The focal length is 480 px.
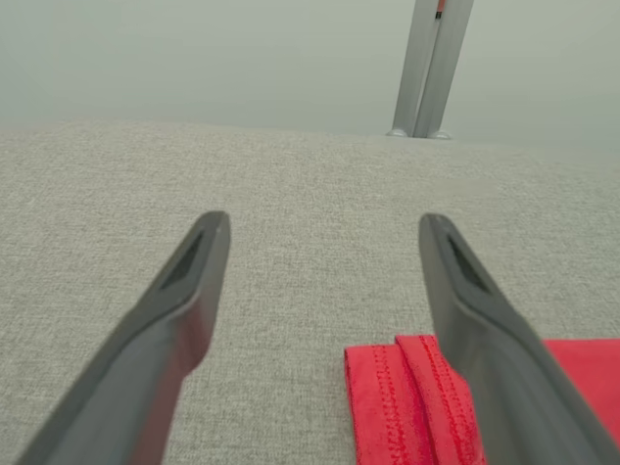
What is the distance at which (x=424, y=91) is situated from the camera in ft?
2.30

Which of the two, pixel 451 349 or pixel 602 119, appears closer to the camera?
pixel 451 349

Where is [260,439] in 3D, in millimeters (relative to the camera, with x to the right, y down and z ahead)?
(-19, 79, 185)

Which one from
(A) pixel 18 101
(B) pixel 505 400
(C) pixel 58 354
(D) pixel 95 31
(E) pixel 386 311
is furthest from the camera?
(A) pixel 18 101

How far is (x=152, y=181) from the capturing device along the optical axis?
32.0 centimetres

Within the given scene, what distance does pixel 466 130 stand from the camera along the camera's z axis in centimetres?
73.8

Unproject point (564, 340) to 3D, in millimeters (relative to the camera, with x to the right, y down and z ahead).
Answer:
(124, 52, 232)

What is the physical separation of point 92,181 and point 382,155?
215 millimetres

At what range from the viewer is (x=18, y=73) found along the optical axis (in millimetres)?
668

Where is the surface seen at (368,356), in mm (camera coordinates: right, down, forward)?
(26, 53, 209)

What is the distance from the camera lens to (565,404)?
64 mm

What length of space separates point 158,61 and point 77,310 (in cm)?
52.8

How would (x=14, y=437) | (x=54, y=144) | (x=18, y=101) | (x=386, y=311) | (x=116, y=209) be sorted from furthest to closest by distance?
(x=18, y=101)
(x=54, y=144)
(x=116, y=209)
(x=386, y=311)
(x=14, y=437)

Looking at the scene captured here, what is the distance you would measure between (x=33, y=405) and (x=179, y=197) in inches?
5.89

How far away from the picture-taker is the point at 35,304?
0.23m

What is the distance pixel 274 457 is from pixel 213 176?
0.654 ft

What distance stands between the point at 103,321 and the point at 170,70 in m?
0.54

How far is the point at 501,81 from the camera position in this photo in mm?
691

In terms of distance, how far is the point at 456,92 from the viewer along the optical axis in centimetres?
70.1

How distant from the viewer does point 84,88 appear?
2.245 ft

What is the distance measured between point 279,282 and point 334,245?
0.04m

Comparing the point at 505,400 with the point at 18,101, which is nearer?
the point at 505,400
